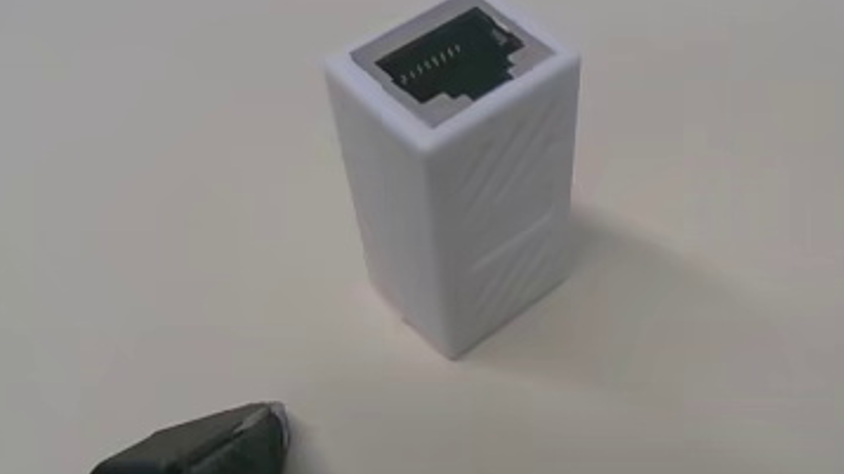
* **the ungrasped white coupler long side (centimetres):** 3.7
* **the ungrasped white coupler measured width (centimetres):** 2.4
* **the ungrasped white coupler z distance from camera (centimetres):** 8.9
